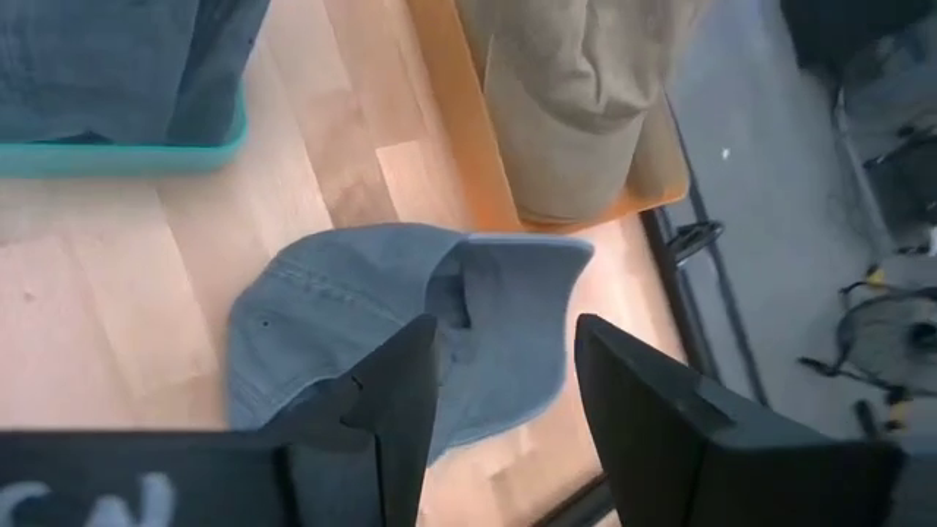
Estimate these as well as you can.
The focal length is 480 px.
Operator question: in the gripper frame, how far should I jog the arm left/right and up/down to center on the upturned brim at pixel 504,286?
In the tool frame, pointing the fingers straight at the upturned brim at pixel 504,286 calls for a shift of 1.8 centimeters to the right and 8.6 centimeters down.
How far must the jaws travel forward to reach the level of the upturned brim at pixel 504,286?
The forward distance from the fingertips along the tool axis to the upturned brim at pixel 504,286 is 23.0 centimeters.
